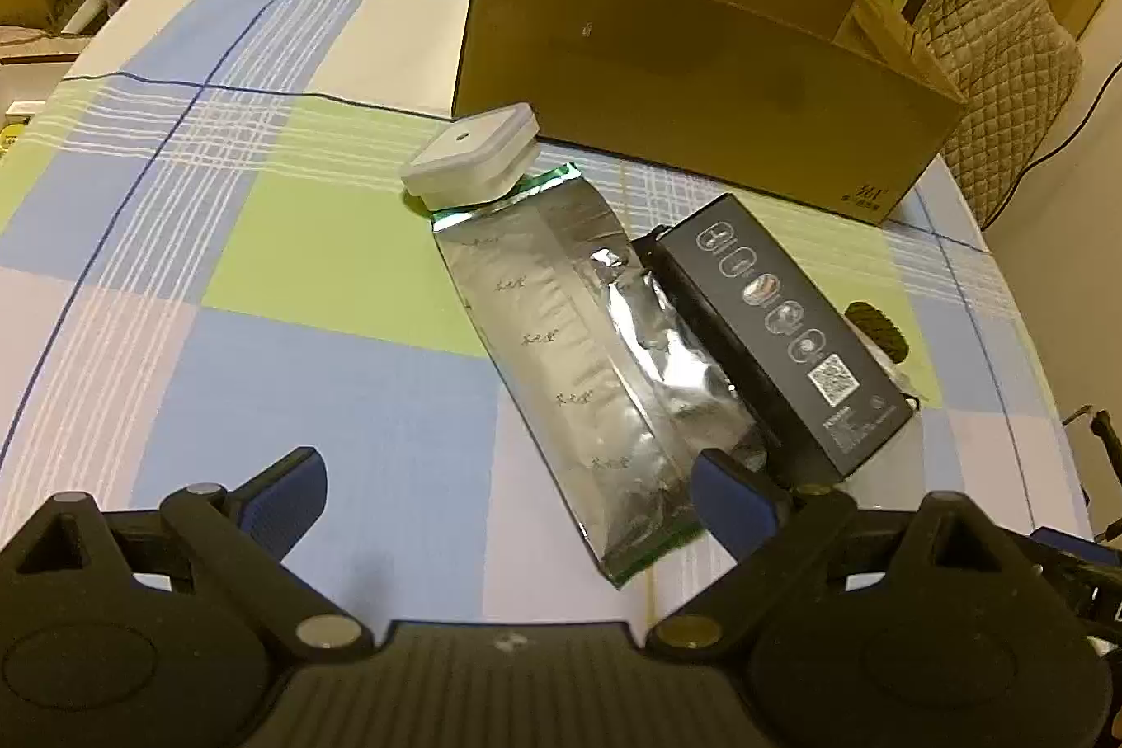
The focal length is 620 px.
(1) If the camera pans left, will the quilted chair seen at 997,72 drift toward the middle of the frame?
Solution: no
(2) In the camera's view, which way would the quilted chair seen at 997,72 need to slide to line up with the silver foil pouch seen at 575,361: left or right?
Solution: left
